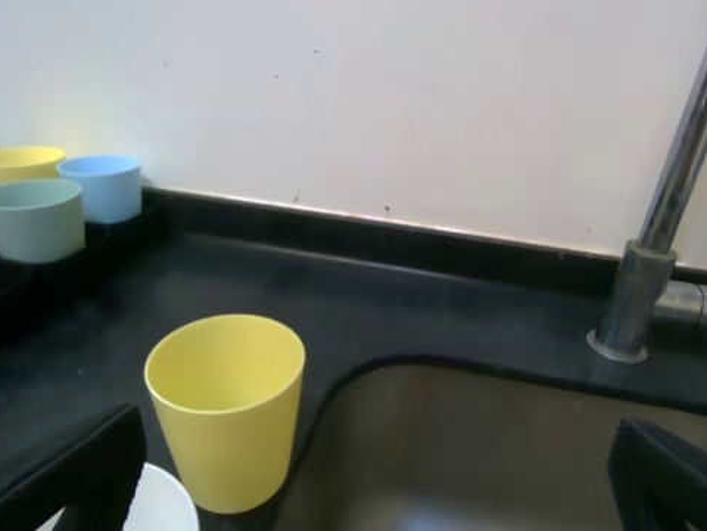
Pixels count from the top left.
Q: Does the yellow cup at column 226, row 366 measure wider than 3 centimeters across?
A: Yes.
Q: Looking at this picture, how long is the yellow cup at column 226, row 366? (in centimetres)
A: 10 centimeters.
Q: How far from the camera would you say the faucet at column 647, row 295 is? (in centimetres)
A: 36 centimeters.
